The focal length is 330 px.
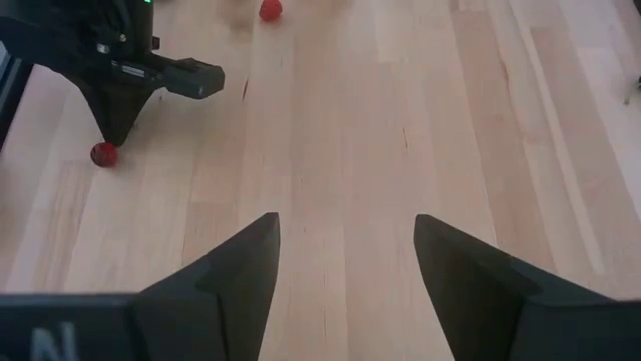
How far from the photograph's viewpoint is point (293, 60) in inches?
14.13

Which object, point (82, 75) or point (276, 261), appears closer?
point (276, 261)

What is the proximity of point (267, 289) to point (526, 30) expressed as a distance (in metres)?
0.444

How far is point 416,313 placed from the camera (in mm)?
267

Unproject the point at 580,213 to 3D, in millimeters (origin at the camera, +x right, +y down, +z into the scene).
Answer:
(246, 31, 303)

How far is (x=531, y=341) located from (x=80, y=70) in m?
0.326

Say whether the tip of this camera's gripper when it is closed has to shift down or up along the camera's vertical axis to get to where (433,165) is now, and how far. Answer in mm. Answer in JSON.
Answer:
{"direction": "up", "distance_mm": 32}

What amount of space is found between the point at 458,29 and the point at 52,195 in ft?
1.507

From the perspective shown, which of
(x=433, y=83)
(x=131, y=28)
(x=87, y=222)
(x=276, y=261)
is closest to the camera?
(x=276, y=261)

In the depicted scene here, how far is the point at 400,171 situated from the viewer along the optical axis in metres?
0.313

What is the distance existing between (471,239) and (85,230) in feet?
1.048

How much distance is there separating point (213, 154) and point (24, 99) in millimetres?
210

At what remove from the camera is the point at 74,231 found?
0.285m

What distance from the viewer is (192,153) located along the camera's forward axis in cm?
31.5

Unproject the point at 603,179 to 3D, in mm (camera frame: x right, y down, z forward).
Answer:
(278, 0, 316)

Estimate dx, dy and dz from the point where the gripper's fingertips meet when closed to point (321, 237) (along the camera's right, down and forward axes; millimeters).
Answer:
(-9, 32, 179)

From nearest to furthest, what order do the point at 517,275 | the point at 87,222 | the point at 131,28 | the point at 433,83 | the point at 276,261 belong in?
the point at 517,275
the point at 276,261
the point at 131,28
the point at 87,222
the point at 433,83

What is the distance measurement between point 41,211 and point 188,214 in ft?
0.434

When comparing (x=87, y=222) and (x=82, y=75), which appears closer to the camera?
(x=82, y=75)

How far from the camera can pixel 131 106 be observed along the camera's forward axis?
297mm

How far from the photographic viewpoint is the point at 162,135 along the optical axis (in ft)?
1.054

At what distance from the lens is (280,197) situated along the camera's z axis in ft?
0.987

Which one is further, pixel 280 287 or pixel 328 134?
pixel 328 134

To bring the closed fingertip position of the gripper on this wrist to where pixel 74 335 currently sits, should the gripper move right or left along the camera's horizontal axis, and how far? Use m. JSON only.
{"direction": "left", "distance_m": 0.039}

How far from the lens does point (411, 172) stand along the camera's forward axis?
314 millimetres

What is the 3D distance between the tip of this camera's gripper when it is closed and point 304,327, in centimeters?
18.3

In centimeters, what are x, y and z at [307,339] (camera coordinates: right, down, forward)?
(-0.9, 12.7, 25.8)
